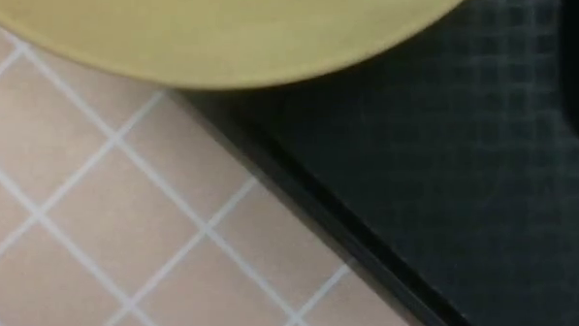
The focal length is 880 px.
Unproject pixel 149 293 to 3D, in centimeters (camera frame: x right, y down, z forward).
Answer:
(-5.3, 5.0, 35.0)

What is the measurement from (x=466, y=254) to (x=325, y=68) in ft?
0.390

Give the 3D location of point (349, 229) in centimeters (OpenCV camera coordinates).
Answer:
(2.3, 2.6, 34.0)

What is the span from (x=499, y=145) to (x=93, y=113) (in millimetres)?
157

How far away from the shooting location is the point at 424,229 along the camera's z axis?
33.7 cm

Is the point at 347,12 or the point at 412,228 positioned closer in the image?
the point at 347,12

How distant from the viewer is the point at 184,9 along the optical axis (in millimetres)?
294

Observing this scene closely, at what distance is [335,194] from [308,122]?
3.0 centimetres

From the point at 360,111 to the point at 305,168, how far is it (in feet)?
0.100

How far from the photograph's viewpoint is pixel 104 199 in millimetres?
352

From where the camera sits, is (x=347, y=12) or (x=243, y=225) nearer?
(x=347, y=12)

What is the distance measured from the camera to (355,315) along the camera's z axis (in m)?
0.342

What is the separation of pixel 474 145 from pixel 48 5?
0.522ft

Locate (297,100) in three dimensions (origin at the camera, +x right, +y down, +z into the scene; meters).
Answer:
(0.003, -0.024, 0.342)

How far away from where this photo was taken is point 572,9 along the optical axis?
0.330m

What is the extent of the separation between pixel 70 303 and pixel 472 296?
0.155 metres

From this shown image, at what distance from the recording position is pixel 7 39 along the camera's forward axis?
355 mm

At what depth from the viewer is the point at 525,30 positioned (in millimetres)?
332

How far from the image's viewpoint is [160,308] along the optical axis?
0.350 metres

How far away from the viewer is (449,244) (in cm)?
33.6

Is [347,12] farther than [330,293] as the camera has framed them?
No
